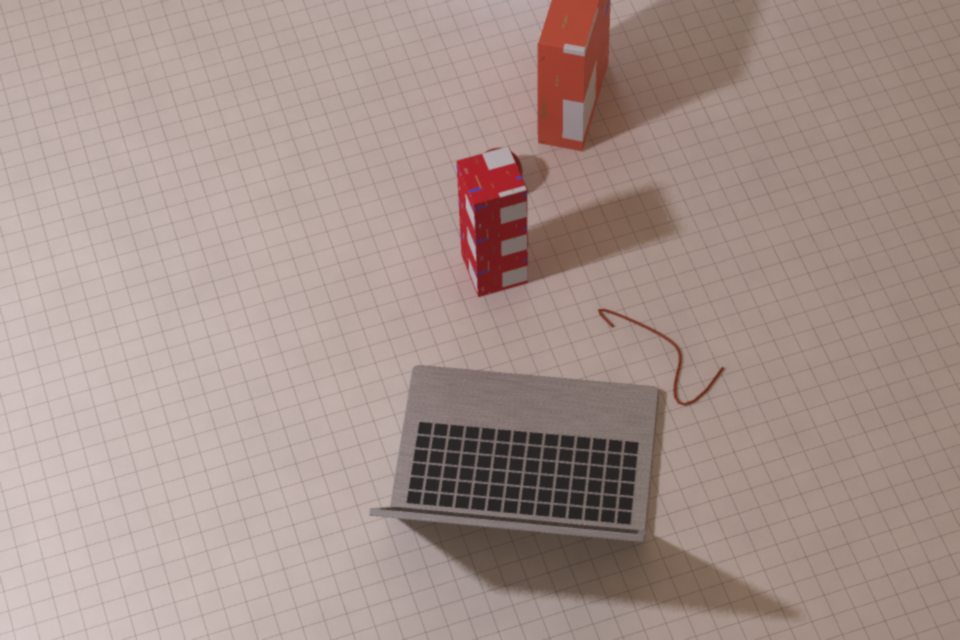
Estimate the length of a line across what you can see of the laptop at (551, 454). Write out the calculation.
True size ≈ 29.9 cm
Edges: (401, 441), (652, 464)
Size in the image = √((652 - 401)² + (464 - 441)²) = 252 px
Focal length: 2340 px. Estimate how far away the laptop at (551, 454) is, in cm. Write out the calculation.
Distance from the camera = focal length × true size / size in the image = 2340 × 29.9 / 252 = 277.6 cm
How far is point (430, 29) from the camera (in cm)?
315.6
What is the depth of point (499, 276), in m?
2.89
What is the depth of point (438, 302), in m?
2.91
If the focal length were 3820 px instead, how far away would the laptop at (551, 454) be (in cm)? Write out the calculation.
Distance from the camera = focal length × true size / size in the image = 3820 × 29.9 / 252 = 453.2 cm
